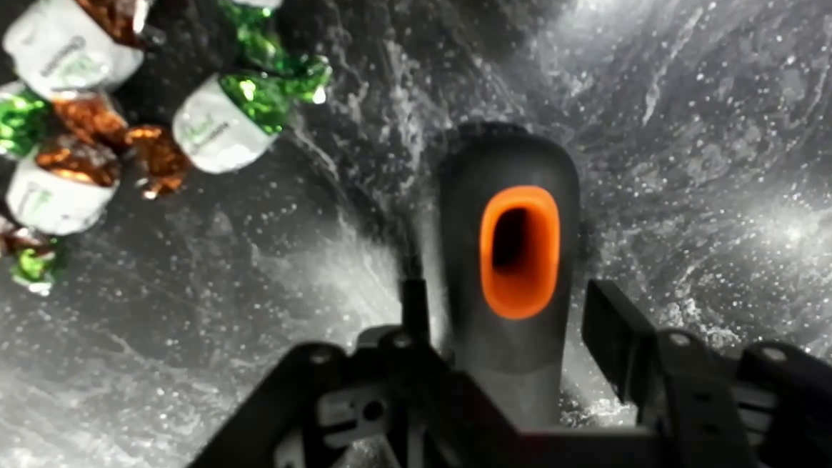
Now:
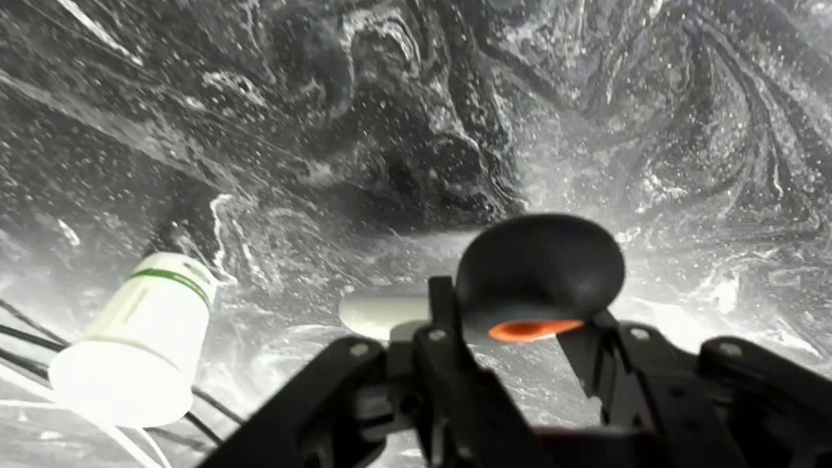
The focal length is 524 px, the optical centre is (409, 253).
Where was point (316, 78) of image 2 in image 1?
out of view
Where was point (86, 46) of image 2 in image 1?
out of view
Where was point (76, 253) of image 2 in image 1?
out of view
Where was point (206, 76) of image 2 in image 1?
out of view
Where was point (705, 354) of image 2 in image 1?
on the gripper
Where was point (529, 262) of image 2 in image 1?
moved
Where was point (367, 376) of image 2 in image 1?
on the gripper
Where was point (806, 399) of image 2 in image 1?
on the gripper
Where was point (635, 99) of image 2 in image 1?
[701, 129]
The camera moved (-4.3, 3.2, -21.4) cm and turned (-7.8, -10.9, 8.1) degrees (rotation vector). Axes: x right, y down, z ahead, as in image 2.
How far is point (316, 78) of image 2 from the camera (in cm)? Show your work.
Match in image 1: out of view, so can't triangulate
Depth by eye ~ 32.6 cm
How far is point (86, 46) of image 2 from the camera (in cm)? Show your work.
Match in image 1: out of view, so can't triangulate
Depth by eye ~ 31.2 cm
